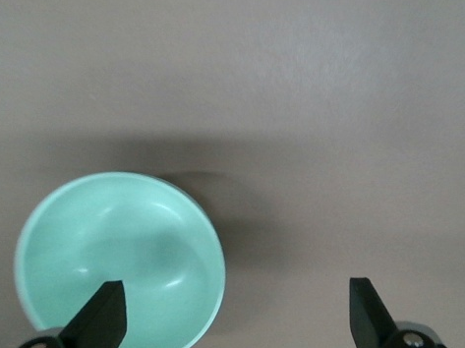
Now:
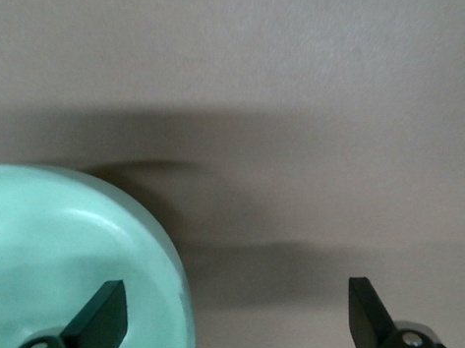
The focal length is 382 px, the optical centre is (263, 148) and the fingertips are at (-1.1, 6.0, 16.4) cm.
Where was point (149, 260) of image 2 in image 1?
[195, 238]
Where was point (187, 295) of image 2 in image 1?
[221, 263]
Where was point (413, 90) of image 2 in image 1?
[364, 127]
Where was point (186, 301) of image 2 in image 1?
[221, 266]
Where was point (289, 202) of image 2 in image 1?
[284, 199]
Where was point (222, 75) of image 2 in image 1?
[241, 117]
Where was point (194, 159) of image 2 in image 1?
[223, 171]
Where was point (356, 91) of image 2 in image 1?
[327, 128]
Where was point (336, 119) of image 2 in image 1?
[314, 145]
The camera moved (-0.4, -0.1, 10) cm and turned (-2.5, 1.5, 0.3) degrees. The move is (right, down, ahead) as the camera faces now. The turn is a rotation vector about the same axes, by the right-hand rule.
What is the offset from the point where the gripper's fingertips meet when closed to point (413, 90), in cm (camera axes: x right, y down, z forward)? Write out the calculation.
Same point in image 1: (364, 127)
Lens distortion: small
With the camera's turn undone = (364, 127) rotated by (2.5, -1.5, -0.3) degrees = (354, 110)
Disparity in x = 354 - 413 = -59 px
Pixels from centre = 354 - 263 = 91 px
Depth = (focal length * move right - pixels from centre * move ahead) / disparity = (382 * (-0.4) - 91 * 10) / (-59) = (-152.8 - 910) / (-59) = -1062.8 / (-59) = 18.0 cm
Right of the camera = (x - centre x) * depth / focal length = (413 - 263) * 18.0 / 382 = 7.1 cm
Down from the camera = (y - centre y) * depth / focal length = (90 - 148) * 18.0 / 382 = -2.7 cm
Offset = (right, down, depth) - fingertips = (7.1, -2.7, 18.0) - (-1.1, 6.0, 16.4) = (8.2, -8.7, 1.6) cm
If I closed now, would that point be between the fingertips? no
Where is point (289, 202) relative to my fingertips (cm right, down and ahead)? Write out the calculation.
Same point in image 1: (284, 199)
Lens distortion: small
With the camera's turn undone = (284, 199) rotated by (2.5, -1.5, -0.3) degrees = (274, 182)
Disparity in y = 182 - 202 = -20 px
Pixels from centre = 182 - 148 = 34 px
Depth = (focal length * move down - pixels from centre * move ahead) / disparity = (382 * (-0.1) - 34 * 10) / (-20) = (-38.2 - 340) / (-20) = -378.2 / (-20) = 18.9 cm
Right of the camera = (x - centre x) * depth / focal length = (289 - 263) * 18.9 / 382 = 1.3 cm
Down from the camera = (y - centre y) * depth / focal length = (202 - 148) * 18.9 / 382 = 2.7 cm
Offset = (right, down, depth) - fingertips = (1.3, 2.7, 18.9) - (-1.1, 6.0, 16.4) = (2.4, -3.3, 2.5) cm
If I closed now, would that point be between the fingertips? no
